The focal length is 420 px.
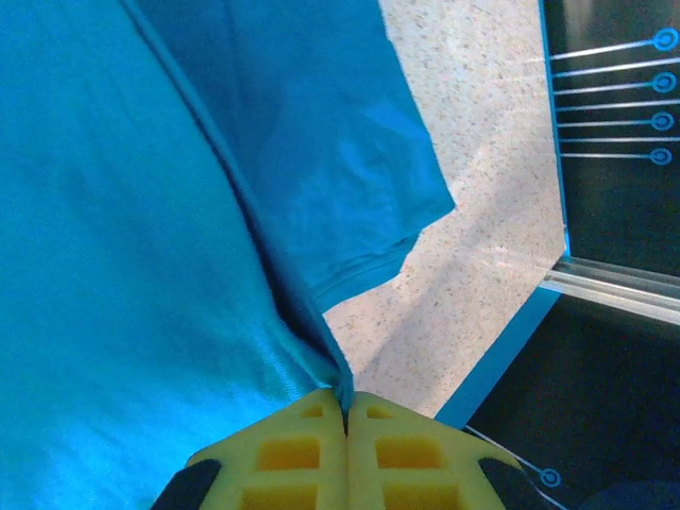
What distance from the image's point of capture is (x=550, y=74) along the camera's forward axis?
0.42 meters

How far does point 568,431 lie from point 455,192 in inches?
11.03

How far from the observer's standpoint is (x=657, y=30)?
0.35 meters

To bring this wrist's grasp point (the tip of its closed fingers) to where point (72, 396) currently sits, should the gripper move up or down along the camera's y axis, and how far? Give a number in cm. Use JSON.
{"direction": "down", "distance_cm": 2.5}

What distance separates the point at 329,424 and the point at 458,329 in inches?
13.62

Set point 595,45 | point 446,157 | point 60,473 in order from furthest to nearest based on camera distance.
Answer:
1. point 595,45
2. point 446,157
3. point 60,473

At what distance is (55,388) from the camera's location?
0.17 m

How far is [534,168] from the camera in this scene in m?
0.42

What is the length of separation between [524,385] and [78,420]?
45.2 centimetres

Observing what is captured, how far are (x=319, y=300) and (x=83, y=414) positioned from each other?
143mm

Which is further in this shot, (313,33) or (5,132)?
(313,33)

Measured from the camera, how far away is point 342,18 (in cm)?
24.1

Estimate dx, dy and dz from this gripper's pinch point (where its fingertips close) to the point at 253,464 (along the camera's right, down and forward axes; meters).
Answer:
(-0.015, -0.003, -0.028)

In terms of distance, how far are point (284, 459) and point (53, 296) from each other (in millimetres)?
142

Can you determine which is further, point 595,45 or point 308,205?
point 595,45

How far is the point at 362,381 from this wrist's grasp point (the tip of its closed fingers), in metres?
0.24

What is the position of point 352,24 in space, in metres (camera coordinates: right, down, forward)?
(0.006, -0.139, 0.246)

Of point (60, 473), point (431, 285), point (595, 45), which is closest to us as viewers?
point (60, 473)

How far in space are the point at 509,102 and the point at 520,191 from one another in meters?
0.09

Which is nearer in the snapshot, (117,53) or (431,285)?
(117,53)

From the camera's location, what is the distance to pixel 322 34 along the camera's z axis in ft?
0.77

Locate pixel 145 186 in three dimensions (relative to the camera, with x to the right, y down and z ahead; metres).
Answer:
(-0.080, -0.030, 0.168)

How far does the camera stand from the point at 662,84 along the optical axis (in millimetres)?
367

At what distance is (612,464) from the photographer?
0.39 meters

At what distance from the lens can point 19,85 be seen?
0.494ft

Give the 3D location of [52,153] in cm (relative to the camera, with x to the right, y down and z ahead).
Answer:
(-11.1, -4.0, 15.7)

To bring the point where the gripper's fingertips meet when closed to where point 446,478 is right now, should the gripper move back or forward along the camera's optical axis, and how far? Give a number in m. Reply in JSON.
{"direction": "back", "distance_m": 0.034}
